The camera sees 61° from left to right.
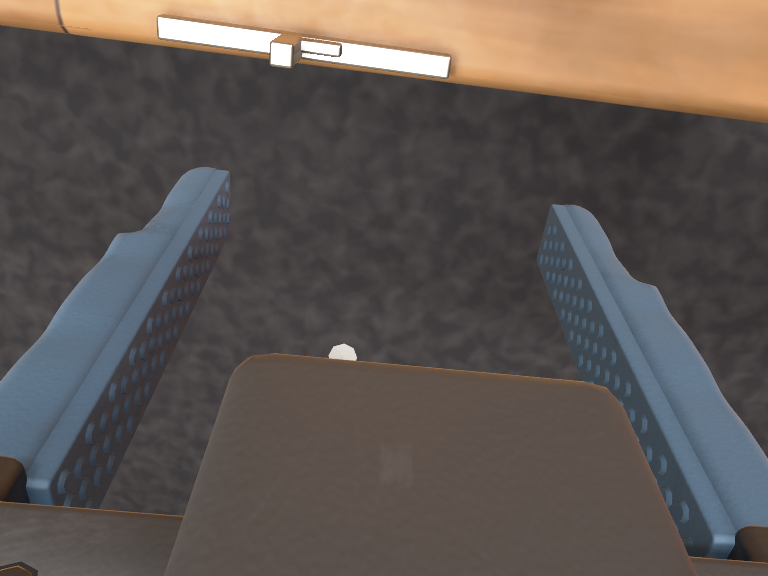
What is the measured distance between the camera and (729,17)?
0.37 meters

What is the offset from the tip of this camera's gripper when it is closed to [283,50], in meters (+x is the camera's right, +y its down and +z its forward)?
(-0.058, -0.115, 0.195)

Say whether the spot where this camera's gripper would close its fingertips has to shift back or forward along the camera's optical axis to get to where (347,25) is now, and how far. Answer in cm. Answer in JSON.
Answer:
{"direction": "forward", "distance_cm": 22.4}

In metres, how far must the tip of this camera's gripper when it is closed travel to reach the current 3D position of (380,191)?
1.07

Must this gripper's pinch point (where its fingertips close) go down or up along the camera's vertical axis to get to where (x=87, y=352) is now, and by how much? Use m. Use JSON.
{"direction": "down", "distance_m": 0.028}

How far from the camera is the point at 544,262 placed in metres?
0.16

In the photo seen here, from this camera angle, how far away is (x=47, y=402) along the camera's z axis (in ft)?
0.28

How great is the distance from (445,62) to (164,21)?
171mm

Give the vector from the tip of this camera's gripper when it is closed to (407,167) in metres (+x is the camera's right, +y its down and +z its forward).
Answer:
(0.043, -0.206, 1.034)

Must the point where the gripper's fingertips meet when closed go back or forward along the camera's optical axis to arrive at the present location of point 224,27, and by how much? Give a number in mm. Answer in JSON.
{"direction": "forward", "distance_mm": 220}

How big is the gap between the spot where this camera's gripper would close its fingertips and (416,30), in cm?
26.1

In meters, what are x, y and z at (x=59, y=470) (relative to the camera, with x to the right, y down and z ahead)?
(-0.040, 0.022, 0.079)

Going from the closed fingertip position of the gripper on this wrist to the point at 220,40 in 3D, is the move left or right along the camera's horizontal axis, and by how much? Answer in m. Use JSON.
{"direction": "left", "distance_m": 0.100}

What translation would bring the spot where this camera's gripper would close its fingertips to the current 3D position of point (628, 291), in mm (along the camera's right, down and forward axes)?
(47, 19, -39)

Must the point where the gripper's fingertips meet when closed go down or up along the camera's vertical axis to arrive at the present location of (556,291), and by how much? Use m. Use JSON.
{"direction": "down", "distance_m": 0.019}

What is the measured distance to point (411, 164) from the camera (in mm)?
1198

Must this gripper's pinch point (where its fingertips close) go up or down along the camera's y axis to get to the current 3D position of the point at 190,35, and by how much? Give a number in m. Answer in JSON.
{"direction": "up", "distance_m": 0.135}

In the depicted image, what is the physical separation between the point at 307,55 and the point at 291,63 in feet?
0.10

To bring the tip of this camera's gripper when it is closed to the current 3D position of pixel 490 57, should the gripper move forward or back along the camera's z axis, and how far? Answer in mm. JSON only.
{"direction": "forward", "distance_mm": 226}
